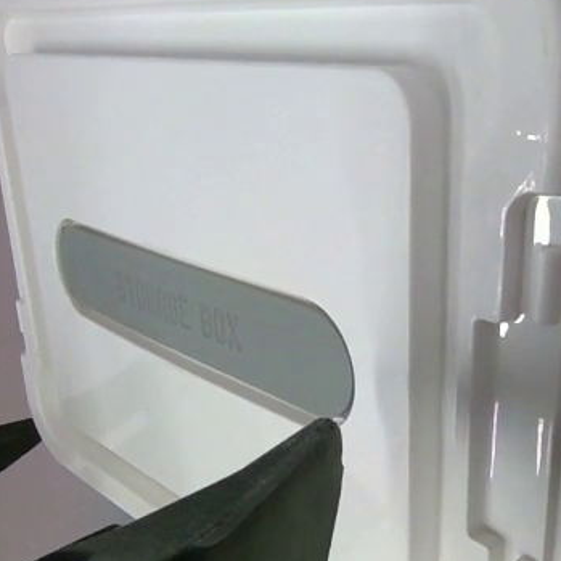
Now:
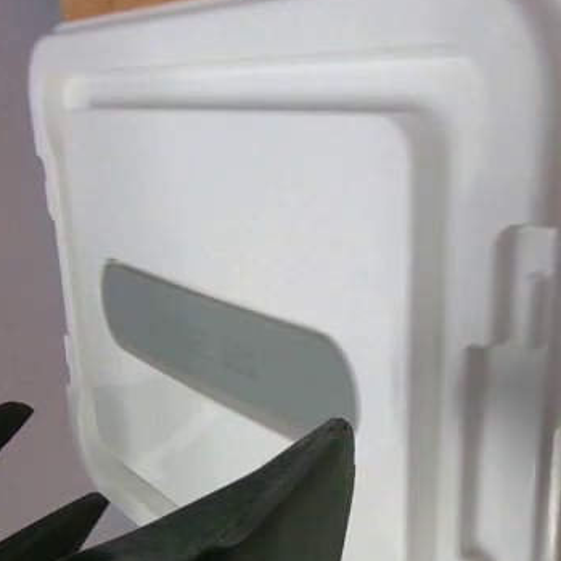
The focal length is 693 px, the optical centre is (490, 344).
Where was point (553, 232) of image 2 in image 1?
moved
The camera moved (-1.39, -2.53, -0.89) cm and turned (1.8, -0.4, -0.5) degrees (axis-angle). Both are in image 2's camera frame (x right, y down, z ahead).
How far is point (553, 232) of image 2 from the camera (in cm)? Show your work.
Match in image 1: it moved, so can't triangulate
Estimated depth ≈ 14.0 cm
